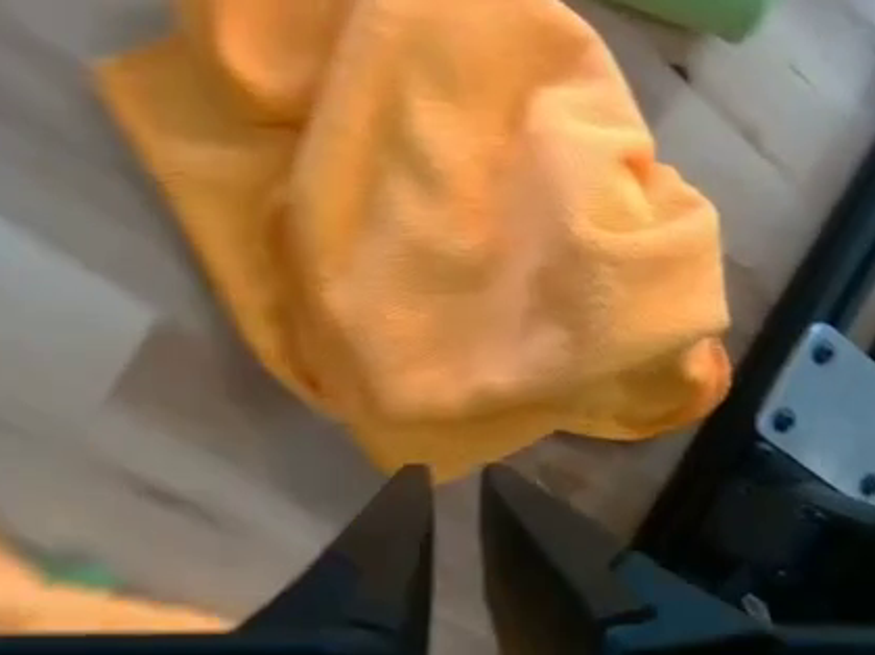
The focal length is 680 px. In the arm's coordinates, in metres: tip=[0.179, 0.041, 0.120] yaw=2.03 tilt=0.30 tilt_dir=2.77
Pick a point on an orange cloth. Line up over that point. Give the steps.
Orange cloth: at (458, 247)
Going straight down, the gripper lands at: (361, 389)
Error right in the picture: about 0.028 m
Error up in the picture: about 0.042 m
Picture right, in the arm's axes = (cos(yaw), sin(yaw)) = (cos(2.03), sin(2.03)) = (-0.443, 0.896)
Picture up, in the arm's axes = (-sin(yaw), cos(yaw)) = (-0.896, -0.443)
Move = error right * picture right + error up * picture up = 0.028 * (-0.443, 0.896) + 0.042 * (-0.896, -0.443) = (-0.050, 0.006) m
Goal = tip + move = (0.179, 0.041) + (-0.050, 0.006) = (0.129, 0.047) m
Distance to move = sqrt((-0.050)^2 + 0.006^2) = 0.050 m
Lined up before the move (within 0.02 m)? 0.050 >= 0.02, so no
